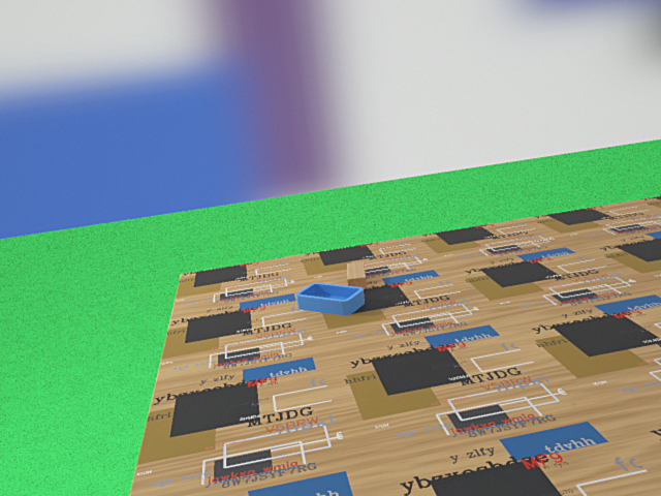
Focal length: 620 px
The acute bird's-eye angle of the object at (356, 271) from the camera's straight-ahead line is 3 deg.
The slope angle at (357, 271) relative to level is 0 deg.
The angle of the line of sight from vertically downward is 73 deg.
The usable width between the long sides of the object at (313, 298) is 4 centimetres.
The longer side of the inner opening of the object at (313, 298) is 7 centimetres.
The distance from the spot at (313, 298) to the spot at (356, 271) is 10 centimetres.
